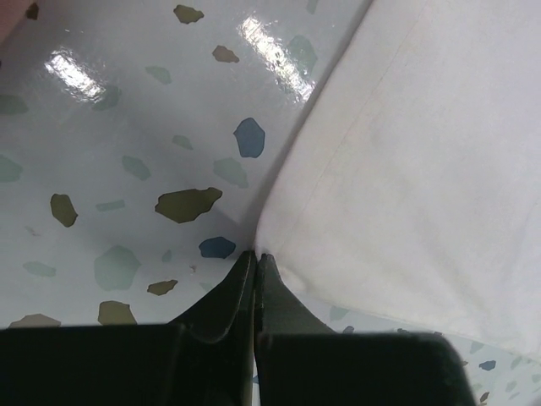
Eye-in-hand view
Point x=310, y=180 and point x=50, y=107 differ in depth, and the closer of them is point x=50, y=107.
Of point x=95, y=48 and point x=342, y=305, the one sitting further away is point x=342, y=305.
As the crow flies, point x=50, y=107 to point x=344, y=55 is 10 centimeters.
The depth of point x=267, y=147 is 13 centimeters.
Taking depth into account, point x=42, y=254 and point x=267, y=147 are 10 centimeters apart.
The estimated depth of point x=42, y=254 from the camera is 13 centimeters.
